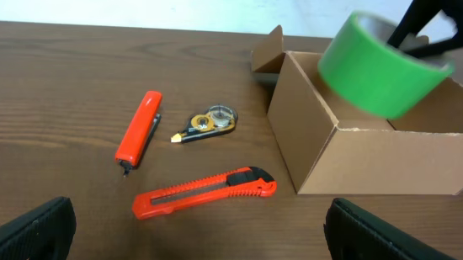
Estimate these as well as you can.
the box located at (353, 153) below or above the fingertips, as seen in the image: above
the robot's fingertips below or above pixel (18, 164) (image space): below
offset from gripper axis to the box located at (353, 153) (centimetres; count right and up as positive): [+14, -6]
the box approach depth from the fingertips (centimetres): 13
